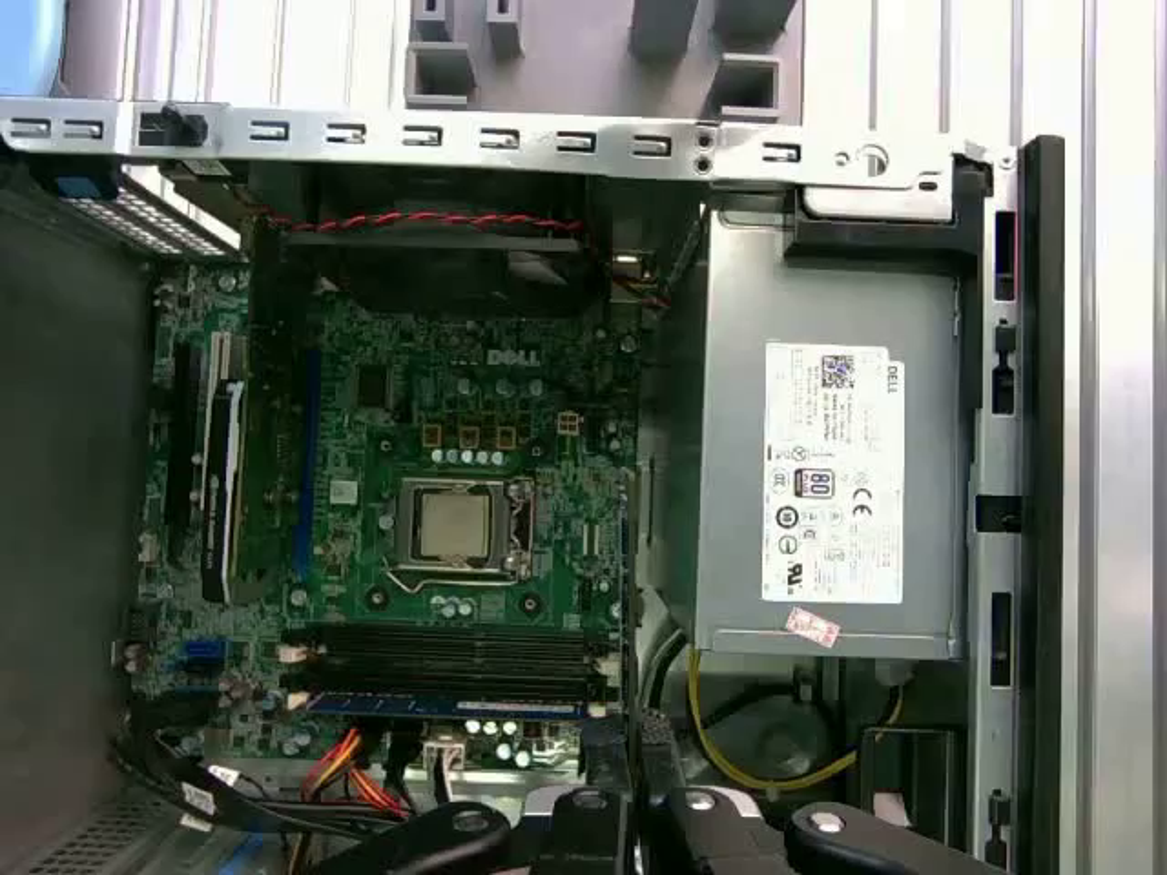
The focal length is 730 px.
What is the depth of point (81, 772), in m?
0.319
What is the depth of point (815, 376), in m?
0.219
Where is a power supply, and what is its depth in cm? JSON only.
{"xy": [832, 310], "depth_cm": 22.1}
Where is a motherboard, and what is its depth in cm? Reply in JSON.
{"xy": [454, 420], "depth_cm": 35.8}
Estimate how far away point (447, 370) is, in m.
0.360
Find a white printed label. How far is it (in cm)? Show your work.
Pixel: (836, 474)
Edges: (831, 601), (835, 344)
Span in the image = √((835 - 831)² + (601 - 344)²) = 257 px
Real span ≈ 7.8 cm
Depth = focal length · real span / span in the image = 730 · 7.8 / 257 = 22.2 cm
